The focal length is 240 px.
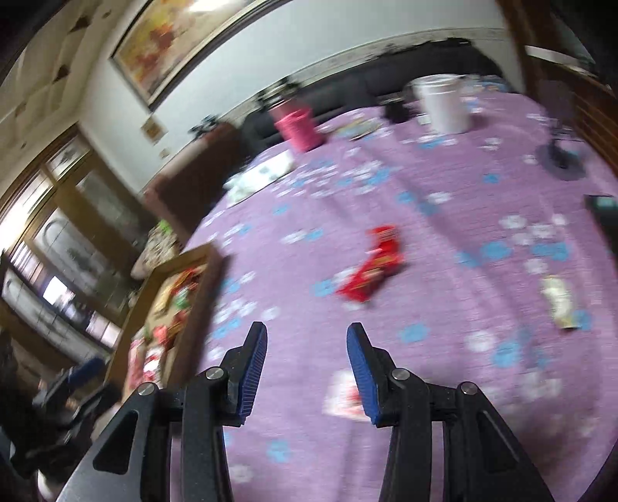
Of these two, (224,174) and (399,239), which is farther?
(224,174)

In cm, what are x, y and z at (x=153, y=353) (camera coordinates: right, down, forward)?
(-23.6, 13.5, 29.6)

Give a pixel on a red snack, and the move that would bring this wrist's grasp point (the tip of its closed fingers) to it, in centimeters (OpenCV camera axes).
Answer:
(372,266), offset (6.4, -3.7, 9.6)

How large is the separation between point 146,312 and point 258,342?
17.23 inches

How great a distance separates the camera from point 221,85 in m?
1.41

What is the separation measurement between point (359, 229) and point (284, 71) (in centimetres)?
168.8

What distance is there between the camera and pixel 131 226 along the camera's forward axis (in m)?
2.65

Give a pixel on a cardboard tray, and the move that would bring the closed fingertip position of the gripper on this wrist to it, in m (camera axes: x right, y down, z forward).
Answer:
(201, 293), offset (-0.154, 0.003, 0.195)

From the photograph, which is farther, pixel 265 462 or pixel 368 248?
pixel 368 248

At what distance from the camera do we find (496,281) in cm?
15.9

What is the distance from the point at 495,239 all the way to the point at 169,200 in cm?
152.3

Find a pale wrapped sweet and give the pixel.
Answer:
(559, 301)

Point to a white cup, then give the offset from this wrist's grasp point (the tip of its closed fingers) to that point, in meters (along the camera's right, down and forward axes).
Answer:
(443, 102), offset (0.233, -0.313, 0.149)

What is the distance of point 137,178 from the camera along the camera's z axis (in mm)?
2519

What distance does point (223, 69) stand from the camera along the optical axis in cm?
129.3

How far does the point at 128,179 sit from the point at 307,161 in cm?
343.9

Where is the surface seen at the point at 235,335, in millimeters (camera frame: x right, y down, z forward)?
(-87, 85, 274)

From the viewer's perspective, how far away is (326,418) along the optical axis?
16.5 centimetres

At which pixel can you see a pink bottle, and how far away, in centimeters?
[297, 128], 50.5 centimeters

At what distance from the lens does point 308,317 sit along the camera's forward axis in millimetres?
241

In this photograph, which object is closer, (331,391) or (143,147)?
(331,391)

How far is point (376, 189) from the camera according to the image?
0.32m
